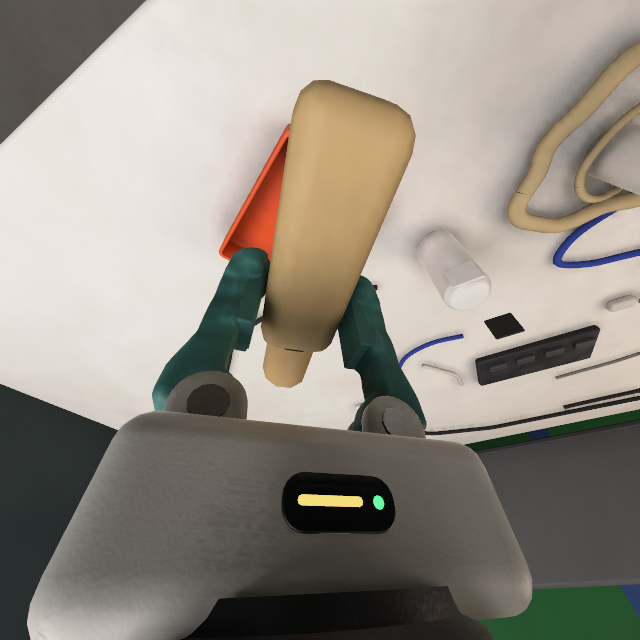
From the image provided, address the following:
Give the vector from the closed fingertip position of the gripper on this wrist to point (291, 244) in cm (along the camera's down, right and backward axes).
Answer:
(-0.6, -0.1, 4.2)

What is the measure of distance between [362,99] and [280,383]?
11.6 cm

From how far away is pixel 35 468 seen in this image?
1374 mm

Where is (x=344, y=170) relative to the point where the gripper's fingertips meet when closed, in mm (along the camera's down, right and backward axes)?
(-20, 14, 56)

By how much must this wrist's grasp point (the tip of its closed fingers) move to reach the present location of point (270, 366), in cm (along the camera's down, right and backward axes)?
(4.0, -1.7, -0.9)

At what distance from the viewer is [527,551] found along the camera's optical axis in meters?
1.028

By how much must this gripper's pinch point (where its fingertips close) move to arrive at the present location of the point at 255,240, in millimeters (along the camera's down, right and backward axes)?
(-130, -111, -365)

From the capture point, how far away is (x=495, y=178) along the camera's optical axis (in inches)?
17.09

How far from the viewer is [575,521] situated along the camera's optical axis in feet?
3.350

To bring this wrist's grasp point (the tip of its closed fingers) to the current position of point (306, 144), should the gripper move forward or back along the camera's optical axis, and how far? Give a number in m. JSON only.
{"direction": "back", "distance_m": 0.060}

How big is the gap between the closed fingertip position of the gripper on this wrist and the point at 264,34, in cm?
37.8

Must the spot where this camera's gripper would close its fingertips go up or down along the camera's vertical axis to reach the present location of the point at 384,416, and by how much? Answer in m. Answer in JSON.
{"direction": "down", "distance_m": 0.044}

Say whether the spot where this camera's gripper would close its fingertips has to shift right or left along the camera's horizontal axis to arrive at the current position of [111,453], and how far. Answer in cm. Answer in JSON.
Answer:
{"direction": "left", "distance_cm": 2.3}

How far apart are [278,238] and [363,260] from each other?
0.028 meters

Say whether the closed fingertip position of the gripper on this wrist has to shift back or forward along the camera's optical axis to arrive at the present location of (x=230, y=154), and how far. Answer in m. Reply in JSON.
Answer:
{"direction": "forward", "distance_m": 0.275}

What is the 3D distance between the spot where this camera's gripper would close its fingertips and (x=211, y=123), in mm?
386

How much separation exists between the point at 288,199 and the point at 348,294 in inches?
1.49

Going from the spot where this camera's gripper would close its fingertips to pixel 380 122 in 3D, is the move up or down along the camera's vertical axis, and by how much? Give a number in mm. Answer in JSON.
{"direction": "up", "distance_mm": 28}

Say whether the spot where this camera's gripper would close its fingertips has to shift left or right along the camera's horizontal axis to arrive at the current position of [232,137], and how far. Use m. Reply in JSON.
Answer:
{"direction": "left", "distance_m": 0.119}

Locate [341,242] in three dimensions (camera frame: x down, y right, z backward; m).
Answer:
(-0.023, 0.006, -0.079)
